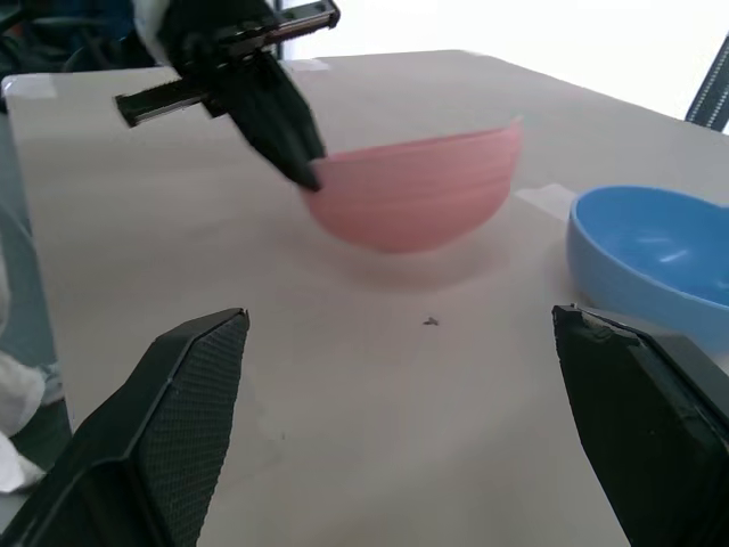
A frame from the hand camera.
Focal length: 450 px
Where in the image can you see the pink bowl?
[422, 201]
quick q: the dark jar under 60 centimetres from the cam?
dark jar not found
